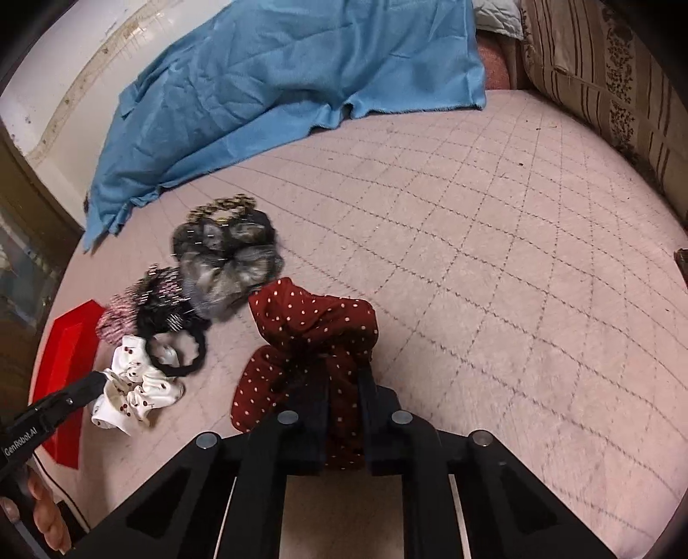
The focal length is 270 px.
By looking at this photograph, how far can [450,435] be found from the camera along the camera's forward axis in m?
0.07

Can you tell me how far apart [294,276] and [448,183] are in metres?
0.16

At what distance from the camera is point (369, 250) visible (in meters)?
0.19

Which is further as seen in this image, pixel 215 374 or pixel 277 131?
pixel 277 131

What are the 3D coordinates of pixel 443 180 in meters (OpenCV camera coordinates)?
(0.094, -0.105, 0.209)

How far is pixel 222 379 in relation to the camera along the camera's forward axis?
16.8 cm

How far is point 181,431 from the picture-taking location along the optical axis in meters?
0.15

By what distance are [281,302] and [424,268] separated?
9.6 centimetres

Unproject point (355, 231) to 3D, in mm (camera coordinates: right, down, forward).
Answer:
(13, -52, 206)

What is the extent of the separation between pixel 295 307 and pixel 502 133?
0.31 m

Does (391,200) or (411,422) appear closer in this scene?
(411,422)

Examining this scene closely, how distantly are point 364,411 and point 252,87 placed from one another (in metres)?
0.48

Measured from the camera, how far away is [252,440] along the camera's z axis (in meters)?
0.06

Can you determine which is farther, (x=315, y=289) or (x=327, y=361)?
(x=315, y=289)

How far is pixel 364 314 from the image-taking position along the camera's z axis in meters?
0.12

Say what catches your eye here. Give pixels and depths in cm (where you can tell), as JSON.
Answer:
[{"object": "quilted pink bedcover", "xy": [494, 257], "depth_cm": 15.5}, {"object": "dark red polka-dot scrunchie", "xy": [310, 331], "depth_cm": 12.0}, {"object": "black hair tie", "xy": [178, 351]}, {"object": "grey-black scrunchie", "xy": [227, 257], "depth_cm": 18.2}, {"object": "white scrunchie", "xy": [137, 387], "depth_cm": 15.1}]

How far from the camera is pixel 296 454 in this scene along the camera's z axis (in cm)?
6.5

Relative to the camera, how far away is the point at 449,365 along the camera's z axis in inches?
5.16
